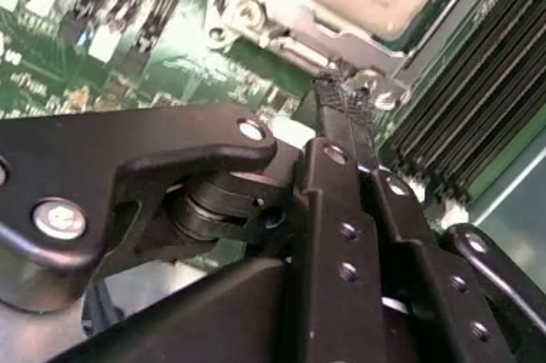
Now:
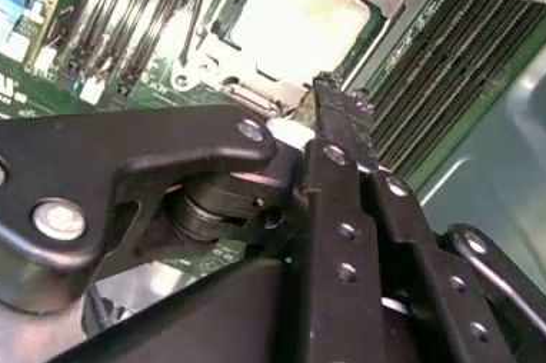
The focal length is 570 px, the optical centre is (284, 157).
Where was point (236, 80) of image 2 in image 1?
[287, 32]
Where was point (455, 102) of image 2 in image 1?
out of view
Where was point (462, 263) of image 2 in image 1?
on the gripper
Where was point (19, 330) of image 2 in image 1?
on the gripper
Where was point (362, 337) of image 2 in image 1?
on the gripper
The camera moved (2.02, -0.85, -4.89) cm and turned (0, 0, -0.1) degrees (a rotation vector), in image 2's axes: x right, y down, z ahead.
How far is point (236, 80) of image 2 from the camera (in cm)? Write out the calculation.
Same point in image 1: (287, 32)
Lens distortion: small
Without the rotation = (287, 32) rotated by (0, 0, 0.1) degrees = (287, 32)
Disparity in x = 287 - 236 = 51 px
Pixels from centre = 287 - 284 = 3 px
Depth = (focal length * move right - pixels from centre * move ahead) / disparity = (570 * 2.02 - 3 * (-4.89)) / 51 = (1151.4 - (-14.67)) / 51 = 1166.07 / 51 = 22.9 cm
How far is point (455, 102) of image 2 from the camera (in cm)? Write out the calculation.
Same point in image 1: out of view, so can't triangulate
Depth by eye ≈ 23.9 cm
